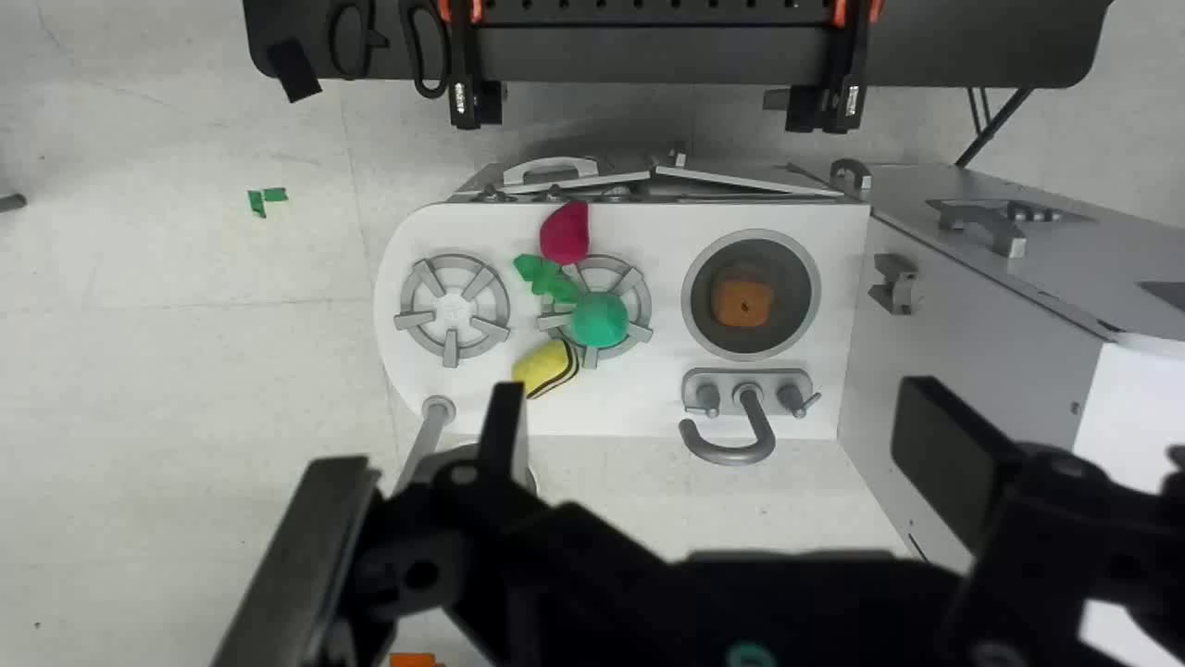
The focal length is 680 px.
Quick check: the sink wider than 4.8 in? Yes.
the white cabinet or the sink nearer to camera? The white cabinet.
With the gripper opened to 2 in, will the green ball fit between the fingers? No.
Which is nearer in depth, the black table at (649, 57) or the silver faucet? The black table.
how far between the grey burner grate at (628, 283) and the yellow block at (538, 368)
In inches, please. About 6.3 in.
